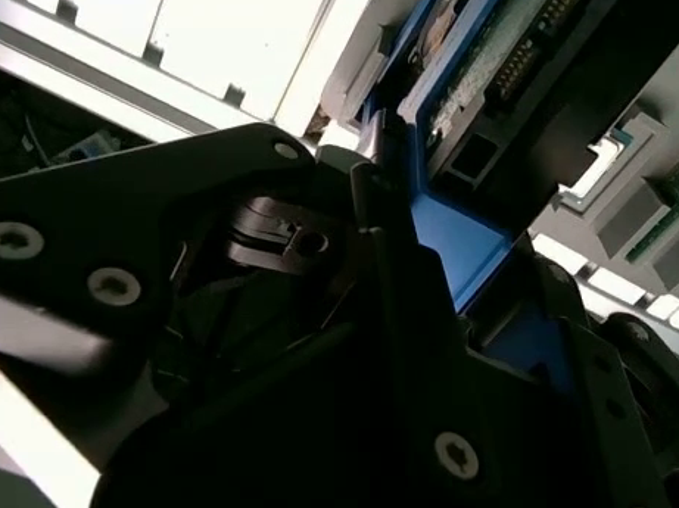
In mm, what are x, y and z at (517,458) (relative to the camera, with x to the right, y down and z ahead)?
(24, 27, 78)

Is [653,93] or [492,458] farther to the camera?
[653,93]

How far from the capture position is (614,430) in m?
0.08

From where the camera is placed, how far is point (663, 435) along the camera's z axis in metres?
0.10

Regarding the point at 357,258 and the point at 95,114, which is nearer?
the point at 357,258

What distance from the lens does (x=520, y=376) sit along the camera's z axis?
93 mm

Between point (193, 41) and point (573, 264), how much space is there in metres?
0.22

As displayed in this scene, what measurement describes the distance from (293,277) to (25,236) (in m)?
0.05

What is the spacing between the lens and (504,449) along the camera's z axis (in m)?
0.08

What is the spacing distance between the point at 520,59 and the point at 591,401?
2.51 inches

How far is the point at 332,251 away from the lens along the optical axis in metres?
0.11

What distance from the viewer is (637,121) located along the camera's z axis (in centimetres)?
23.5

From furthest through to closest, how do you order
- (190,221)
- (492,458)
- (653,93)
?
(653,93) → (190,221) → (492,458)

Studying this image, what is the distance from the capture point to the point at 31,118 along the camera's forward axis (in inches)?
46.74

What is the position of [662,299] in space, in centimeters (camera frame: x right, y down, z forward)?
(17.5, 2.5, 30.6)

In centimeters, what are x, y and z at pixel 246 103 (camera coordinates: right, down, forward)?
(-4.3, -7.0, 27.0)

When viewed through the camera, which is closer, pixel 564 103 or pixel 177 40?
pixel 564 103

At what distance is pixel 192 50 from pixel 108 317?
0.22 meters

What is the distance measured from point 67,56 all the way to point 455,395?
0.26 m

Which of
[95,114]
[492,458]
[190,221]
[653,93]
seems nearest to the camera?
[492,458]

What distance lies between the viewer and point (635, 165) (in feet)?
0.81

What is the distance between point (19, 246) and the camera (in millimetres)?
70

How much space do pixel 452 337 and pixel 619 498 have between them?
0.093ft
